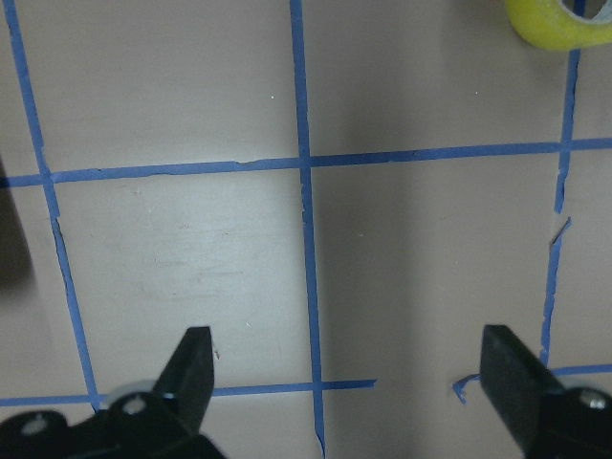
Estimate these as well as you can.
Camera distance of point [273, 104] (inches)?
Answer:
15 in
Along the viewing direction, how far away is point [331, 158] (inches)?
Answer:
16 in
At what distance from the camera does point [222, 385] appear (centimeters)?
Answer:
47 cm
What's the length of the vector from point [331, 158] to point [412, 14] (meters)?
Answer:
0.14 m
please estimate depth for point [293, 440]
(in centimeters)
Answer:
49 cm
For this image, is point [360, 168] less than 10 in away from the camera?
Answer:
no
